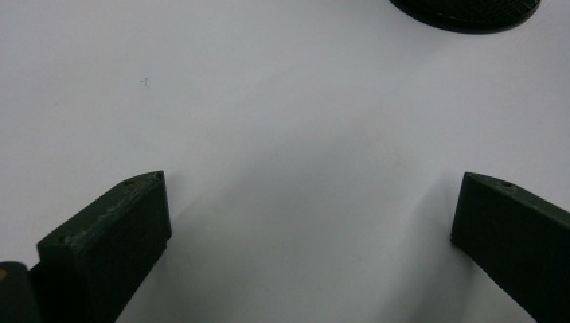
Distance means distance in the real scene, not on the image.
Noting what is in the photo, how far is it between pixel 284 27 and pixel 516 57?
4.35 inches

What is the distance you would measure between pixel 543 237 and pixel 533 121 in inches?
3.23

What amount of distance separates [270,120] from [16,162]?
0.101 metres

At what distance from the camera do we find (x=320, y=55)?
5.36 inches

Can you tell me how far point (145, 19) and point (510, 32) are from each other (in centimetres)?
18.2

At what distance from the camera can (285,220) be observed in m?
0.103

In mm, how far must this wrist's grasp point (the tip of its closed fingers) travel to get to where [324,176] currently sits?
7

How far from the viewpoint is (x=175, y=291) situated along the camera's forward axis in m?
0.093

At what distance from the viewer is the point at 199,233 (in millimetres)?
101

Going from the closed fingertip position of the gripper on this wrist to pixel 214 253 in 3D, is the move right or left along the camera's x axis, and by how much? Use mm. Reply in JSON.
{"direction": "left", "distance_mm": 33}

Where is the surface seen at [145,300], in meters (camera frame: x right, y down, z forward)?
(-0.044, 0.044, 0.092)

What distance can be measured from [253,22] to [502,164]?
12.7 cm

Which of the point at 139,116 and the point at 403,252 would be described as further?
the point at 139,116

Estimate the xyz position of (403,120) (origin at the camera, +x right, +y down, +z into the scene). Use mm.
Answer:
(49, -17, 120)

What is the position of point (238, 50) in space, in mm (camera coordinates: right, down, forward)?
(-22, -53, 138)

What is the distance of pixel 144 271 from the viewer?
72 millimetres

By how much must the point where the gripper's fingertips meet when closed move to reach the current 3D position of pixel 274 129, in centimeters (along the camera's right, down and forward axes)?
(-1.4, -2.0, 0.5)

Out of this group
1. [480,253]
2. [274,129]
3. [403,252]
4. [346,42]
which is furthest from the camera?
[346,42]

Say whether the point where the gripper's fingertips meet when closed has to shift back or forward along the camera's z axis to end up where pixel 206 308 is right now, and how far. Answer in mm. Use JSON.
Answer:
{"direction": "back", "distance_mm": 23}

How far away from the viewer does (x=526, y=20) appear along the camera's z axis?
0.477 ft

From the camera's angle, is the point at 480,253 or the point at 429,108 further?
the point at 429,108

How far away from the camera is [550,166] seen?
0.111m

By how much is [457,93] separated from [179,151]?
120 mm

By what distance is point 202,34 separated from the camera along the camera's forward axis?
0.470 ft

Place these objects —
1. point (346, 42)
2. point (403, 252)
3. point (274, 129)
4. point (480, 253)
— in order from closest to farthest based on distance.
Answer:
point (480, 253) → point (403, 252) → point (274, 129) → point (346, 42)

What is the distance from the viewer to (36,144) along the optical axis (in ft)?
0.383

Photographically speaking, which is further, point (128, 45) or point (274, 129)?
point (128, 45)
